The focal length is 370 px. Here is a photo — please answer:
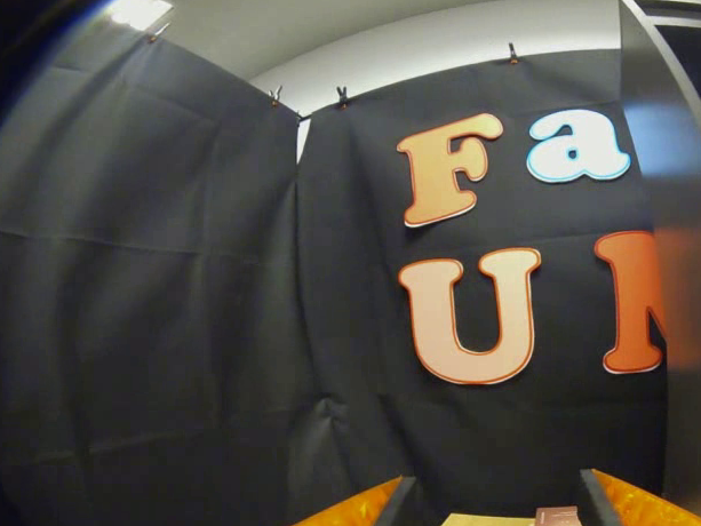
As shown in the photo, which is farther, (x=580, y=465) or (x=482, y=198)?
(x=482, y=198)

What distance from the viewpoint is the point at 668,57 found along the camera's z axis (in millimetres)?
212

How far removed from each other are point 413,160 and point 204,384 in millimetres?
743

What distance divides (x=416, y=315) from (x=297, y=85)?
1.678 metres

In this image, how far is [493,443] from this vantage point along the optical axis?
643 millimetres

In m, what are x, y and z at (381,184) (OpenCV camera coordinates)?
(0.069, -0.227, 0.927)

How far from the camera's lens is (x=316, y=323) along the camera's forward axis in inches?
35.14

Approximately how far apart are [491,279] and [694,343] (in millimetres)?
445

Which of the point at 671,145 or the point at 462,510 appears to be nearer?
the point at 671,145

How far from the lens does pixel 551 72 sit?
755mm

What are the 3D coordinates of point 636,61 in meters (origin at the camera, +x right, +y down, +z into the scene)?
(0.333, -0.343, 0.316)

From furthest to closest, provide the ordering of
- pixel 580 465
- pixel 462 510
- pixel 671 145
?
pixel 462 510 > pixel 580 465 > pixel 671 145

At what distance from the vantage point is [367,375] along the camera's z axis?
2.793 ft

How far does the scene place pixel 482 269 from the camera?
2.341ft

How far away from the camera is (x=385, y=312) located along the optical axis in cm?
85.4

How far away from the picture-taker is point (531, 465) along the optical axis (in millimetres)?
581

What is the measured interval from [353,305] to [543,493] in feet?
2.182

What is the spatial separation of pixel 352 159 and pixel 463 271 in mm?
504

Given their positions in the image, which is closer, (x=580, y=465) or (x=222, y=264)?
(x=580, y=465)

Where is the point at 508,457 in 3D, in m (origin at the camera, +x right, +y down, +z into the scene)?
(0.303, 0.470, 0.616)

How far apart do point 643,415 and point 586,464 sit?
0.172m

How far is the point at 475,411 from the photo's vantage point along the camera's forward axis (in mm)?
679

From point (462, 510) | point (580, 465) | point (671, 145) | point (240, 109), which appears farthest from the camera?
point (240, 109)
